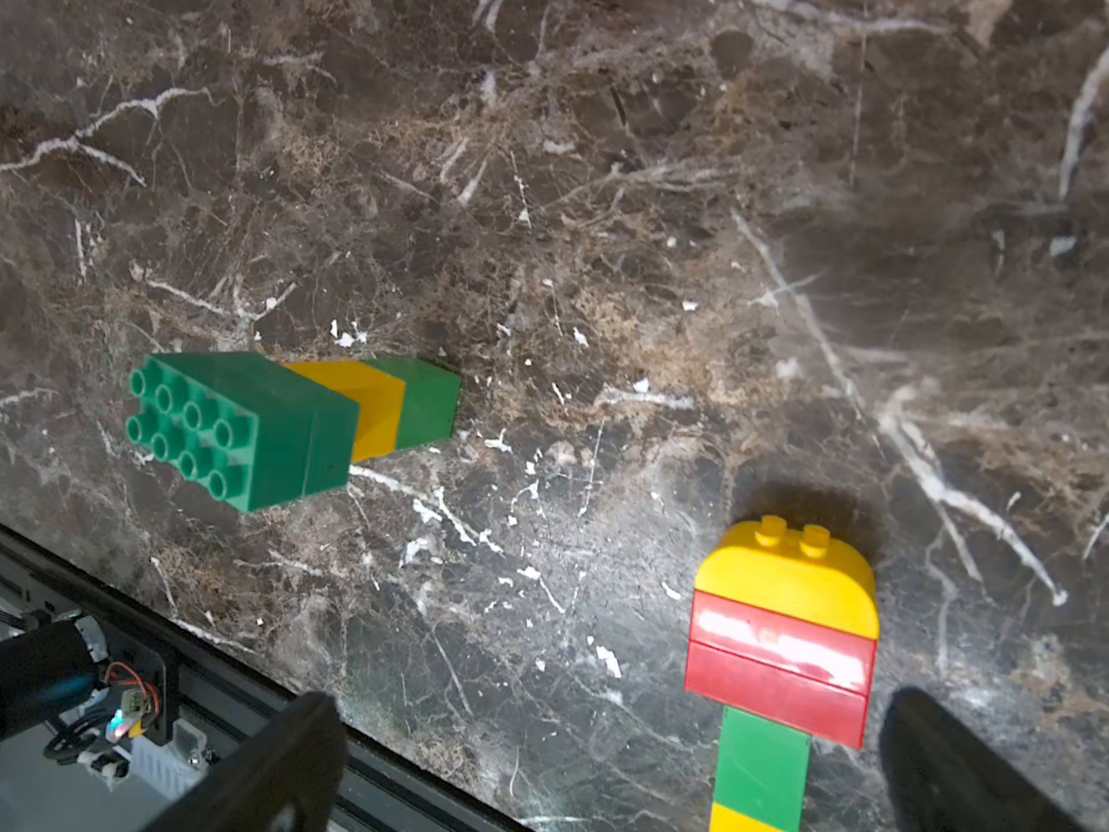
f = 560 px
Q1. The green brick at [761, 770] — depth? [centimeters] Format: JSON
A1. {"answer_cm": 20.7}

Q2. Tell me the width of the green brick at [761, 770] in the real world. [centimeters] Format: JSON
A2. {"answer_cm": 3.1}

